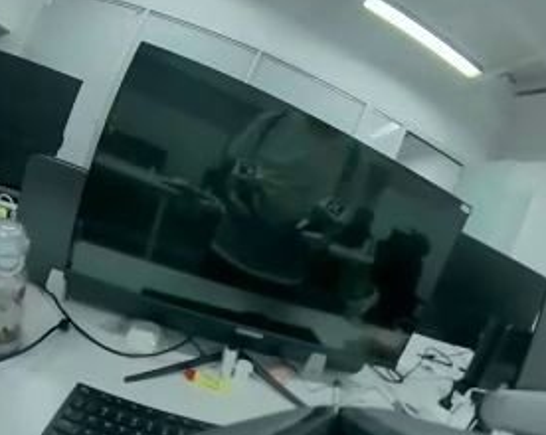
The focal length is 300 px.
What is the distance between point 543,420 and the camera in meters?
0.088

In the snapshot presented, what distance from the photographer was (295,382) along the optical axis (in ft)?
1.765

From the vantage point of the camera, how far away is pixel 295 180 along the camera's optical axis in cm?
44.8

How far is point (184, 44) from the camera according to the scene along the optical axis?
9.367 ft

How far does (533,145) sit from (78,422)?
3936 mm

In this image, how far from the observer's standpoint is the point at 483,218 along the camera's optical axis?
276.8 centimetres

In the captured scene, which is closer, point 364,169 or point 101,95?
point 364,169

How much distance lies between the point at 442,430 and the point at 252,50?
11.018 ft

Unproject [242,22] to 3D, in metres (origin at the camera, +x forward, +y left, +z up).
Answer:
(2.883, 0.367, 1.988)

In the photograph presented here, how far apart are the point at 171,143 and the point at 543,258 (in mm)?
2964

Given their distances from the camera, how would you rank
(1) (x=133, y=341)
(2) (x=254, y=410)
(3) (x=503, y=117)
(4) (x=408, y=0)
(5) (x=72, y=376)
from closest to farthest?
(5) (x=72, y=376)
(2) (x=254, y=410)
(1) (x=133, y=341)
(4) (x=408, y=0)
(3) (x=503, y=117)

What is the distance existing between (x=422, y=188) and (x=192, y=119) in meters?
0.380

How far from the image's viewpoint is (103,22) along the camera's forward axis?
9.027ft

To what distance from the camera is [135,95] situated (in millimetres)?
411

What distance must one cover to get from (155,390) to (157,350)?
94mm

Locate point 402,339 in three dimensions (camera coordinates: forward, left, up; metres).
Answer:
(0.510, -0.248, -0.236)

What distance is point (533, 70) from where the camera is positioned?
253.6 centimetres

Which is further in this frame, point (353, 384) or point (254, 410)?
point (353, 384)

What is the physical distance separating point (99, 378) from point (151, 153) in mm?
333

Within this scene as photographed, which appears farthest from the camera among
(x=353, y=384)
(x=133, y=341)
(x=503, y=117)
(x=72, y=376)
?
(x=503, y=117)

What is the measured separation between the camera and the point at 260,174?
0.441 metres

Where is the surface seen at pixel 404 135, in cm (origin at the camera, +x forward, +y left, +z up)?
(310.5, -143.1, 95.6)

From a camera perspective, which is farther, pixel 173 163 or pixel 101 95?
pixel 101 95
